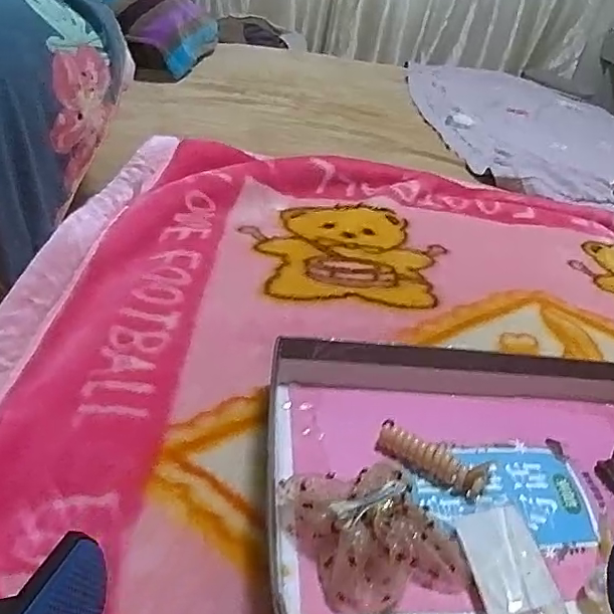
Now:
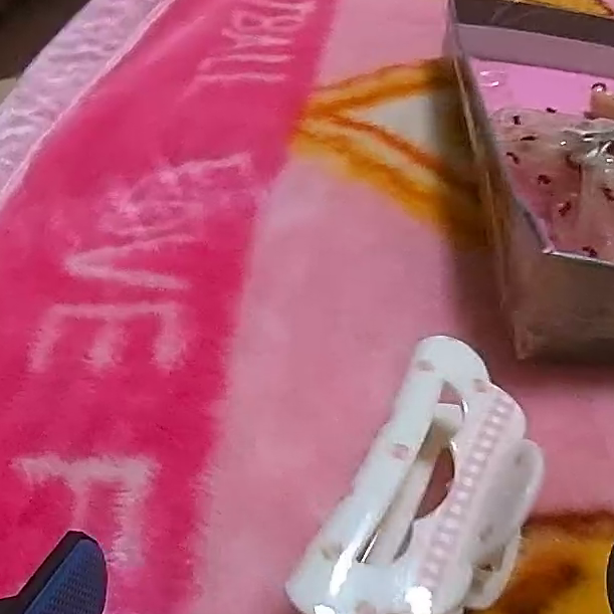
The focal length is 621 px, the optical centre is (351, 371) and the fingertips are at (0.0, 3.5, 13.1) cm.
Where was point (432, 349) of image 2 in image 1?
out of view
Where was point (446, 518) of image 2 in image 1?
out of view
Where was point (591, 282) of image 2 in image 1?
out of view
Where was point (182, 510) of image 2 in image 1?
out of view
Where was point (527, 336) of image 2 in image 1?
out of view
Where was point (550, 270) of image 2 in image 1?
out of view
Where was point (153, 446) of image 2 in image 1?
out of view
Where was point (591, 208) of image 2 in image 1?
[342, 567]
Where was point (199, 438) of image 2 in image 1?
out of view
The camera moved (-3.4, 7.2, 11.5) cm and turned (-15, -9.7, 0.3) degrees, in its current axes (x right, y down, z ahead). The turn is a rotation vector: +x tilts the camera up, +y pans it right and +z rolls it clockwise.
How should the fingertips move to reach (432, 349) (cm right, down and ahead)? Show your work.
In image 1: out of view, so can't triangulate
Depth ≈ 14.9 cm
Right of the camera = (x - centre x) * depth / focal length = (432 - 351) * 14.9 / 621 = 1.9 cm
Down from the camera = (y - centre y) * depth / focal length = (349 - 371) * 14.9 / 621 = -0.5 cm
Offset = (right, down, depth) - fingertips = (1.9, -0.5, 14.9) - (0.0, 3.5, 13.1) = (1.9, -4.0, 1.8) cm
Between the fingers? no
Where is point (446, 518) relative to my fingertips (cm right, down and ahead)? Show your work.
In image 1: out of view, so can't triangulate
Depth ≈ 11.9 cm
Right of the camera = (x - centre x) * depth / focal length = (446 - 351) * 11.9 / 621 = 1.8 cm
Down from the camera = (y - centre y) * depth / focal length = (518 - 371) * 11.9 / 621 = 2.8 cm
Offset = (right, down, depth) - fingertips = (1.8, 2.8, 11.9) - (0.0, 3.5, 13.1) = (1.8, -0.7, -1.2) cm
Between the fingers? yes
